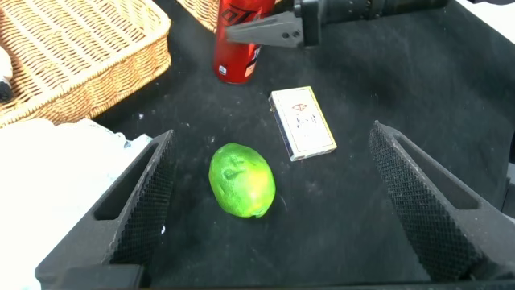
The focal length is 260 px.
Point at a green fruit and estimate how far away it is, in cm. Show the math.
Location: (241, 180)
Opposite edges: (242, 145), (242, 217)
Apparent size = 217 - 145 = 72 px
True size ~ 7.3 cm
Depth = focal length * true size / apparent size = 260 * 7.3 / 72 = 26.4 cm
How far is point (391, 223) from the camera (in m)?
0.332
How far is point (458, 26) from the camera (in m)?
0.551
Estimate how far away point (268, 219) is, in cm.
29.9
